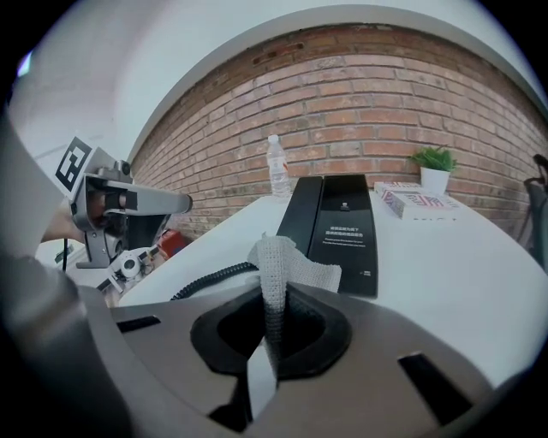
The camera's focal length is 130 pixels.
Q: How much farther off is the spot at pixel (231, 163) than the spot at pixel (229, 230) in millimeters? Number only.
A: 288
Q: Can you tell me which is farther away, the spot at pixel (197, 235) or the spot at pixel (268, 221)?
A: spot at pixel (197, 235)
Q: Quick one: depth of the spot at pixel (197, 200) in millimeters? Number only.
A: 840
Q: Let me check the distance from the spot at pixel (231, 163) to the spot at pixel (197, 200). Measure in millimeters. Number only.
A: 433
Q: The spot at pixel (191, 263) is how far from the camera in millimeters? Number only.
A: 215
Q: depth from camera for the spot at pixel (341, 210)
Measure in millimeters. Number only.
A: 159
